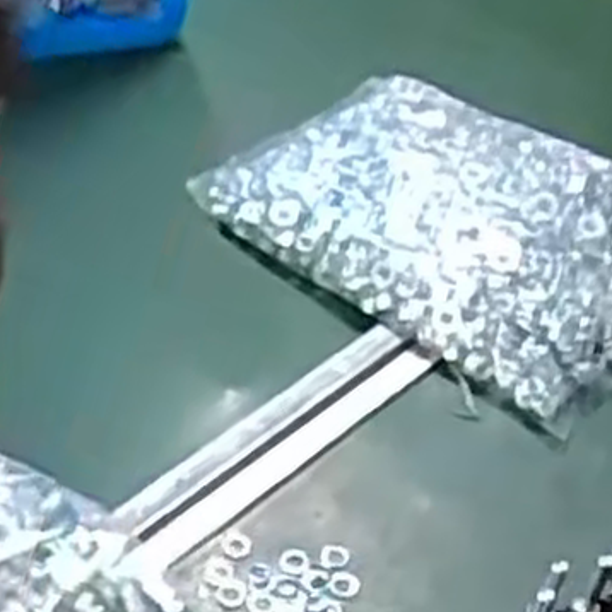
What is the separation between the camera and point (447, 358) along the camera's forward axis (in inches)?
27.14

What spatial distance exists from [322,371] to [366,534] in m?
0.099

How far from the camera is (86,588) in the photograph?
557 mm

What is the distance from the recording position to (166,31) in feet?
2.987

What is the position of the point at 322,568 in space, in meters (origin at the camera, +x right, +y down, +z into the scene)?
(0.007, 0.121, 0.593)

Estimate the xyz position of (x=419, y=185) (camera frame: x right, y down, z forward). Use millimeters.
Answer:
(66, -70, 754)

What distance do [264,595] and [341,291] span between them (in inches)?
8.34

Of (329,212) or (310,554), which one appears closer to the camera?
(310,554)

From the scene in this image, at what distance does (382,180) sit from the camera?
29.99 inches

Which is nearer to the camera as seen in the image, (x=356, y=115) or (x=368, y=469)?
(x=368, y=469)

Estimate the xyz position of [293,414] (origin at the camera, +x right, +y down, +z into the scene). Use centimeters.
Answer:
(-0.6, 5.5, 65.5)

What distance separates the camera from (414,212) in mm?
741

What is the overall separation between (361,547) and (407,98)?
1.148 feet

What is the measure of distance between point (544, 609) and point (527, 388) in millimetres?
170

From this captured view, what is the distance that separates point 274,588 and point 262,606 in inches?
0.40

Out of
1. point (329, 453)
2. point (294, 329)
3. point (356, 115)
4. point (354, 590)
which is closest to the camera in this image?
point (354, 590)

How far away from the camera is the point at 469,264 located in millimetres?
708

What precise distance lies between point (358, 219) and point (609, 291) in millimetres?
148

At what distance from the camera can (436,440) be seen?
25.84 inches

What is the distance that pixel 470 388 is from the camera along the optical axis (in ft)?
2.236

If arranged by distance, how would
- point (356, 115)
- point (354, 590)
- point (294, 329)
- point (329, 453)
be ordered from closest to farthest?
point (354, 590) < point (329, 453) < point (294, 329) < point (356, 115)

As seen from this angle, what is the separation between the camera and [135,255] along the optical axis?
73.4 cm

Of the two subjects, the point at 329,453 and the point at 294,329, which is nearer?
the point at 329,453
